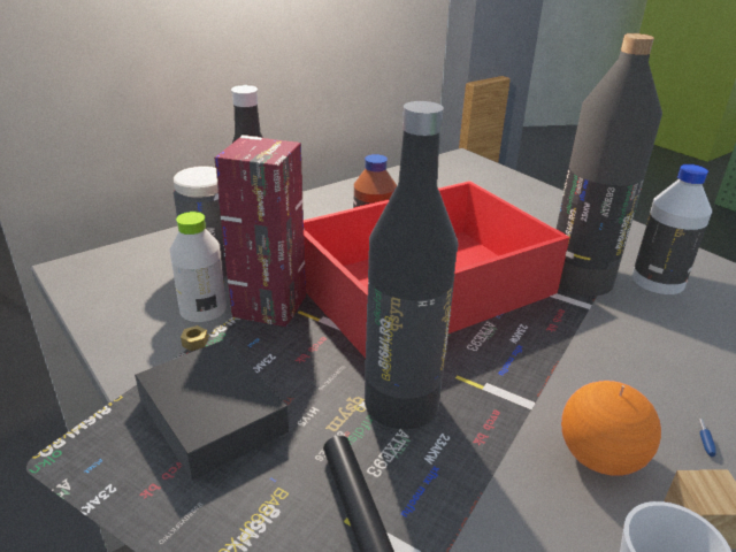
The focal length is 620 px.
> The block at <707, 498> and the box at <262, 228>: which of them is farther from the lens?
The box
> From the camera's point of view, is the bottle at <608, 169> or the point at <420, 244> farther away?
The bottle at <608, 169>
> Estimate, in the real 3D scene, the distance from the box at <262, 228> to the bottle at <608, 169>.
0.399 metres
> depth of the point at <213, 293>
0.722 metres
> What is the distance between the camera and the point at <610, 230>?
0.751 metres
